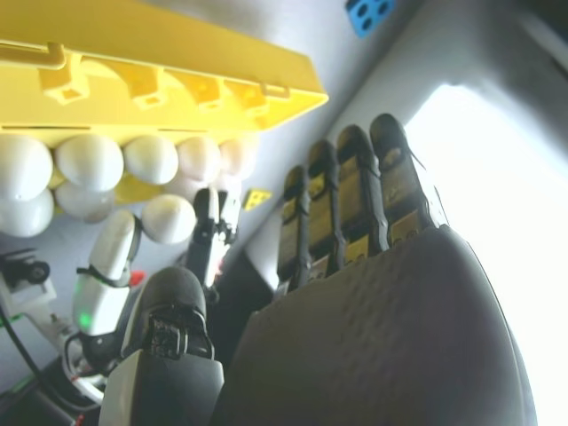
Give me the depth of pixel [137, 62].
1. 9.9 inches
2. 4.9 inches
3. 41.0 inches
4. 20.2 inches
2
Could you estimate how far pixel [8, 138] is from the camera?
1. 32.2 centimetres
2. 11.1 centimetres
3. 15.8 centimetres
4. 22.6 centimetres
3
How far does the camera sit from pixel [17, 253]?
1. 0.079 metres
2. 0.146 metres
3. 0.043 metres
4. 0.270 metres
4
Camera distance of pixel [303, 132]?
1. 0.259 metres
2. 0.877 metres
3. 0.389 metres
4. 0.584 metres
3
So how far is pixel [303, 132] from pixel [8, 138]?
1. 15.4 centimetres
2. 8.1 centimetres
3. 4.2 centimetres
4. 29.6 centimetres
4
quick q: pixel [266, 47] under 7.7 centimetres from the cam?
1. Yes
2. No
2
